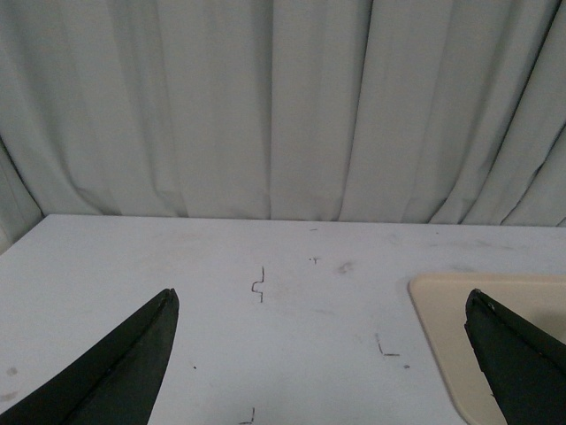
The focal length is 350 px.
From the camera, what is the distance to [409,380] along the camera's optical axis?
36.5cm

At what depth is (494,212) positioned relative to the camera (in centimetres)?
60.9

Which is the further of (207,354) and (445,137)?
(445,137)

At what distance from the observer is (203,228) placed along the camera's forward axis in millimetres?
607

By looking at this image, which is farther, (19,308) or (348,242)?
(348,242)

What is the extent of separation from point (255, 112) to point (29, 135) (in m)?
0.342

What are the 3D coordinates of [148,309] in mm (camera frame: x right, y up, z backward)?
(-33, -23, -87)

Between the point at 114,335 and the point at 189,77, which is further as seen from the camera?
the point at 189,77

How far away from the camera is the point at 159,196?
599 mm

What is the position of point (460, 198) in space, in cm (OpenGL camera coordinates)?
(29.9, 3.2, -59.2)

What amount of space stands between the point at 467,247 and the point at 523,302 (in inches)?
5.03

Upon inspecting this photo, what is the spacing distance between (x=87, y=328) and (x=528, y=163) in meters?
0.658

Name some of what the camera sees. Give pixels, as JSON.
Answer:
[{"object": "plate", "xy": [442, 310]}]

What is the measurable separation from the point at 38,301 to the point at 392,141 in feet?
1.753

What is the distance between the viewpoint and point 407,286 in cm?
49.1

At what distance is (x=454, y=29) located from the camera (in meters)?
0.447

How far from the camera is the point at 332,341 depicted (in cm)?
40.8

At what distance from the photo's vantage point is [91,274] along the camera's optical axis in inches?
19.83
